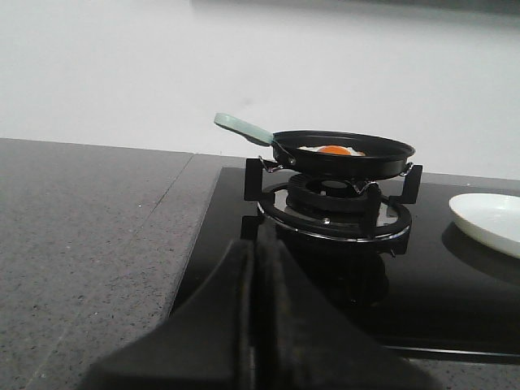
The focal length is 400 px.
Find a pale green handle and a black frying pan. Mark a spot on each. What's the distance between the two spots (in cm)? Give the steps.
Pale green handle: at (255, 134), depth ≈ 38.8 cm
Black frying pan: at (383, 162), depth ≈ 39.6 cm
Offset in the image plane ≈ 13.0 cm
Depth offset = 39.6 - 38.8 = 0.8 cm
Distance = √(offset in the image plane² + depth offset²) = √(13.0² + 0.8²) = 13.0 cm
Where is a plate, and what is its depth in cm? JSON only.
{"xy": [488, 217], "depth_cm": 50.2}
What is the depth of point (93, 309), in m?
0.276
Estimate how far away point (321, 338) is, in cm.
6.8
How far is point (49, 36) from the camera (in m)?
0.679
